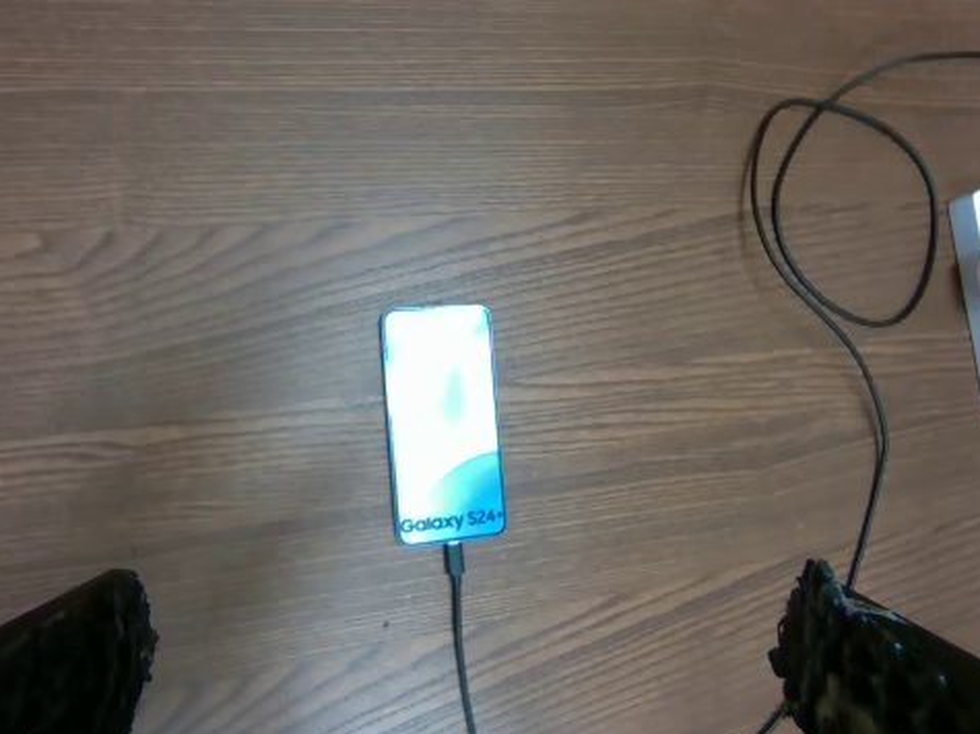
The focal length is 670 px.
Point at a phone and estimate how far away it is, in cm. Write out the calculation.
Position in the image: (438, 339)
Edges: (434, 307), (451, 542)
Apparent span = sqrt((451 - 434)^2 + (542 - 307)^2) = 236 px
True span ≈ 15.8 cm
Depth = focal length * true span / apparent span = 670 * 15.8 / 236 = 44.9 cm
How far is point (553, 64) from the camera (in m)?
0.507
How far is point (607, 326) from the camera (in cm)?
50.1
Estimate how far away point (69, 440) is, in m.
0.397
